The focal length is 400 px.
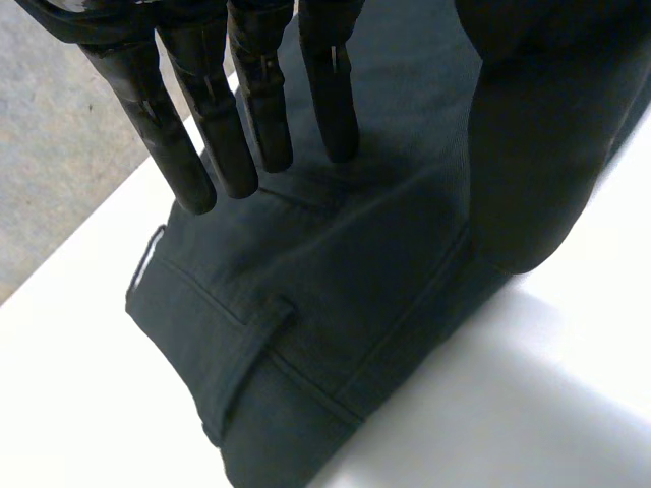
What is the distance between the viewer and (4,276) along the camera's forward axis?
0.557 meters

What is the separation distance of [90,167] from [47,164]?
0.052 m

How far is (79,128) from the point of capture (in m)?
0.560

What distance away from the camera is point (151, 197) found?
0.461 m

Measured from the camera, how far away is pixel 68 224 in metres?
0.584

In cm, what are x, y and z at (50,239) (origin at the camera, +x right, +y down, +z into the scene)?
(-40.2, -1.2, 57.6)

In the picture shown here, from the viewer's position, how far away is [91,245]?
481 millimetres

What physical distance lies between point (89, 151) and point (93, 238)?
6.15 inches

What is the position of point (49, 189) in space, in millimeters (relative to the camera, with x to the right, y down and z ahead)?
(-392, -82, 559)

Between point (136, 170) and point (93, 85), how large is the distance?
12.7 cm

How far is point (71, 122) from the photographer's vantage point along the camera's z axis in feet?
1.814

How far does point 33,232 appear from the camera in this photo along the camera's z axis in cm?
56.1

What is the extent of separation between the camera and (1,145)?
0.517 metres

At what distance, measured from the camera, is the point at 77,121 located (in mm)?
556

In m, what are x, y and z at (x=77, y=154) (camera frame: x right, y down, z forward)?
(-0.356, -0.134, 0.567)

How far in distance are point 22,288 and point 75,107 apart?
10.21 inches

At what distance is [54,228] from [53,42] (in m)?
0.251

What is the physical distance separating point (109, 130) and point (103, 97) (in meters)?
0.046
